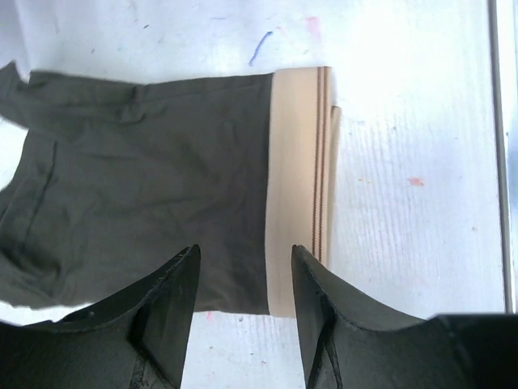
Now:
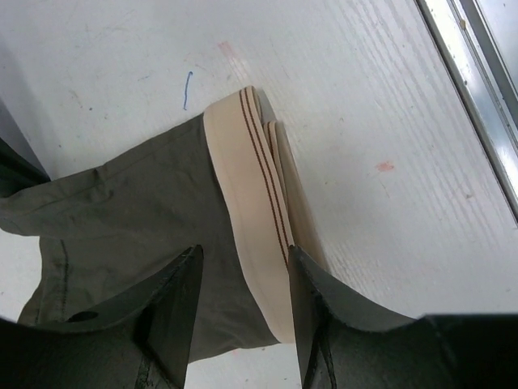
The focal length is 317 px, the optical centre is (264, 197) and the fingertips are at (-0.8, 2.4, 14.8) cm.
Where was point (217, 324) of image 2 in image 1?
[212, 280]
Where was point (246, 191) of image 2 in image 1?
[293, 161]
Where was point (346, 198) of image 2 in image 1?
[372, 198]
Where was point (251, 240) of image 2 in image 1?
[284, 209]
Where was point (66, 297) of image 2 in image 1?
[40, 208]
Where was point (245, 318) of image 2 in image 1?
[245, 281]
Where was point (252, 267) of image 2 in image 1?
[277, 233]
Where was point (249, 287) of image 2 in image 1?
[265, 254]
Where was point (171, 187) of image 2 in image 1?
[211, 132]
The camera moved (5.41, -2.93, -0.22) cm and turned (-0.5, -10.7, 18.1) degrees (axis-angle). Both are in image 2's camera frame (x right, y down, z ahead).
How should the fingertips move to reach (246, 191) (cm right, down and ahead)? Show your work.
Match in image 1: (293, 161)
Lens distortion: small
With the camera's turn undone = (293, 161) rotated by (0.5, 10.7, -18.1) degrees = (340, 140)
Shift in x = 340 - 246 = 94 px
Pixels from centre = 340 - 264 = 76 px
Depth = (focal length * move right - pixels from centre * move ahead) / shift = (317 * 5.41 - 76 * (-0.22)) / 94 = (1714.97 - (-16.72)) / 94 = 1731.69 / 94 = 18.4 cm
Right of the camera = (x - centre x) * depth / focal length = (246 - 264) * 18.4 / 317 = -1.0 cm
Down from the camera = (y - centre y) * depth / focal length = (191 - 197) * 18.4 / 317 = -0.3 cm
Offset = (right, down, depth) - fingertips = (-1.0, -0.3, 18.4) - (-0.8, 2.4, 14.8) = (-0.2, -2.7, 3.6) cm
Would the fingertips close on that exact spot? no
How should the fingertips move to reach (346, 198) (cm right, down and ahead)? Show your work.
Match in image 1: (372, 198)
Lens distortion: small
With the camera's turn undone = (372, 198) rotated by (0.5, 10.7, -18.1) degrees = (436, 149)
Shift in x = 436 - 346 = 90 px
Pixels from centre = 436 - 264 = 172 px
Depth = (focal length * move right - pixels from centre * move ahead) / shift = (317 * 5.41 - 172 * (-0.22)) / 90 = (1714.97 - (-37.84)) / 90 = 1752.81 / 90 = 19.5 cm
Right of the camera = (x - centre x) * depth / focal length = (346 - 264) * 19.5 / 317 = 5.0 cm
Down from the camera = (y - centre y) * depth / focal length = (198 - 197) * 19.5 / 317 = 0.1 cm
Offset = (right, down, depth) - fingertips = (5.0, 0.1, 19.5) - (-0.8, 2.4, 14.8) = (5.8, -2.3, 4.7) cm
Would the fingertips close on that exact spot? no
